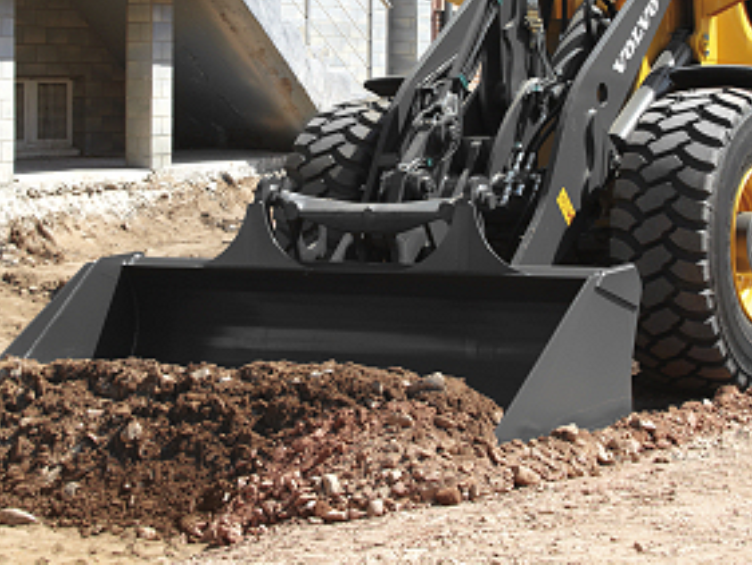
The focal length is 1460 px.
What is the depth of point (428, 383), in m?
5.041
